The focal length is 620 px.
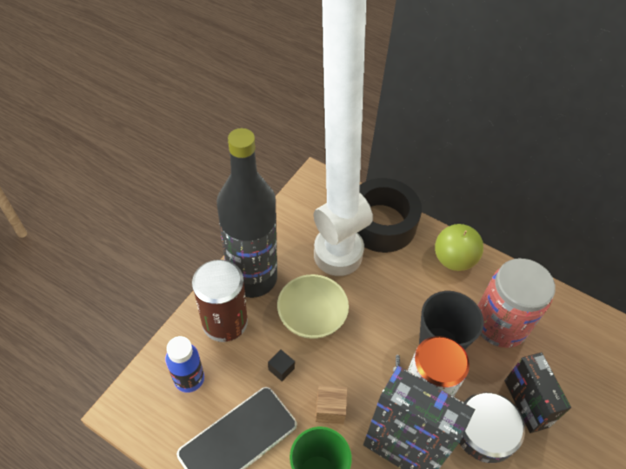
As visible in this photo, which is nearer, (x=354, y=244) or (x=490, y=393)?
(x=490, y=393)

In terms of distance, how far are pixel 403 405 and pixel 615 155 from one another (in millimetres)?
708

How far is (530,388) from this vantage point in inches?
31.24

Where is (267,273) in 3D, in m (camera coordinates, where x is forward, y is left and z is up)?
(0.885, 0.065, -0.056)

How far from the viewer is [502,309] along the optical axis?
32.25 inches

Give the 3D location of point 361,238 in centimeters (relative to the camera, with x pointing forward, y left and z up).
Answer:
(95.6, -7.4, -0.6)

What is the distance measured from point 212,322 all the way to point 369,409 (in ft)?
0.79

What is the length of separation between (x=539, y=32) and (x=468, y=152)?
12.47 inches

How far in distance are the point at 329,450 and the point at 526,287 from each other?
0.33 m

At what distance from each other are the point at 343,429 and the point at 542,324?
0.34 m

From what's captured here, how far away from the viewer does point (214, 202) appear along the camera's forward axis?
6.473ft

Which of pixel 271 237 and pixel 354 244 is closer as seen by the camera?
pixel 271 237

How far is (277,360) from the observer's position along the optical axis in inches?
33.10

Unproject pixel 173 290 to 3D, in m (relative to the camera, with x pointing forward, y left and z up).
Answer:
(1.783, 0.403, -0.162)

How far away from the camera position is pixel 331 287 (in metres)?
0.92

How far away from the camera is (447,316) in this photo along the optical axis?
88.1 centimetres

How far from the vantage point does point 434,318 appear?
88.3 cm

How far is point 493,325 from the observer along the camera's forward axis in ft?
2.81

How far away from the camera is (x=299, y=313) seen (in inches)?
35.76

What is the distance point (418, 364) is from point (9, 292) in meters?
1.42
